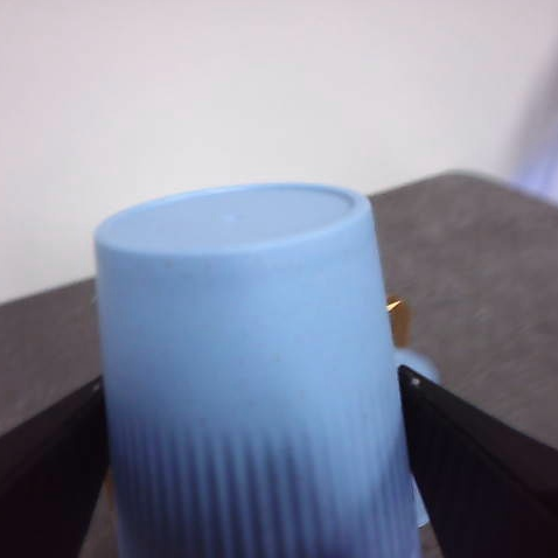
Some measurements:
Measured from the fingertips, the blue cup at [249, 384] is 0.05 m away.
